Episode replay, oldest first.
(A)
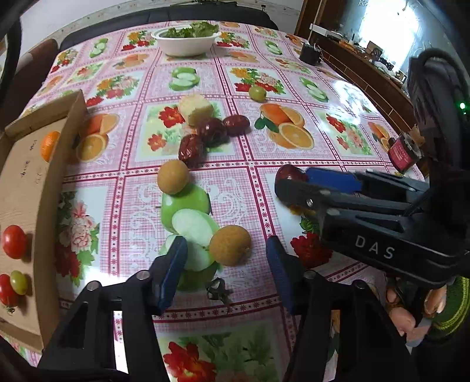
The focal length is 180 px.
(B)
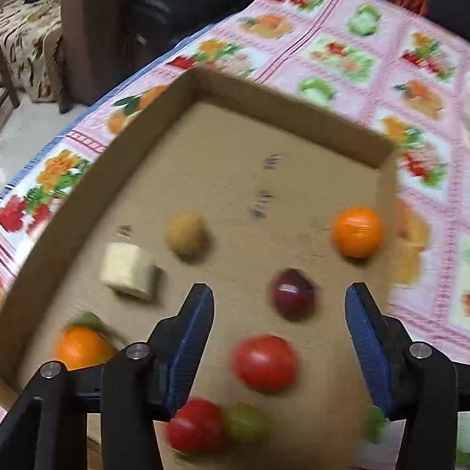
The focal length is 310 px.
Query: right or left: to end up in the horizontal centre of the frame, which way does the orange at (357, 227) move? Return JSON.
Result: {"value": "left"}
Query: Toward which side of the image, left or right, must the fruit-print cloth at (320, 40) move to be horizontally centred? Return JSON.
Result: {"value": "left"}
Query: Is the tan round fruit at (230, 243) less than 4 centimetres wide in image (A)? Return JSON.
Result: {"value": true}
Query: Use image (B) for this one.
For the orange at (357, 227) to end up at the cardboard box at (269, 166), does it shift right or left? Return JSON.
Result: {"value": "left"}
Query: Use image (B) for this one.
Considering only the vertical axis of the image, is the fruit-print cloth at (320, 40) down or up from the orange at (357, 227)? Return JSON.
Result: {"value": "up"}
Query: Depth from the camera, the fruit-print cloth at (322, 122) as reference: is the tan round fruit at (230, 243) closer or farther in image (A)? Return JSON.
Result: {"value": "closer"}
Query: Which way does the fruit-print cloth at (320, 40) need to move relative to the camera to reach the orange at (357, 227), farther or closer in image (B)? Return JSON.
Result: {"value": "closer"}
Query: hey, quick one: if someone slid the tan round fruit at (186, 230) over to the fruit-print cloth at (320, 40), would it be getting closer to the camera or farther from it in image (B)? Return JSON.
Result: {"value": "farther"}
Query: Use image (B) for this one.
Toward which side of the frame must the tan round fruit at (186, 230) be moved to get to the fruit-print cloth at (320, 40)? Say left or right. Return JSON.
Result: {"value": "right"}
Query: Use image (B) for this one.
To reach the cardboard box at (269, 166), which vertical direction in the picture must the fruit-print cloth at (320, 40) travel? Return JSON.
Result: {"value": "down"}
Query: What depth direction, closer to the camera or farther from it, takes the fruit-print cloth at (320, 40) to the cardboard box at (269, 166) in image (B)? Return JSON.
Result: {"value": "closer"}
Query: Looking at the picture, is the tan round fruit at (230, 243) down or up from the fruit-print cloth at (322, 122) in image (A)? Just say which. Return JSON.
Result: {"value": "down"}
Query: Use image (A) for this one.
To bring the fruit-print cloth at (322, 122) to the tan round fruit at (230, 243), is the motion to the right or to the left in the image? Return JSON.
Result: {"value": "left"}
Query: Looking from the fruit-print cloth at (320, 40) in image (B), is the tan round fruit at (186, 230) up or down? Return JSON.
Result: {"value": "down"}
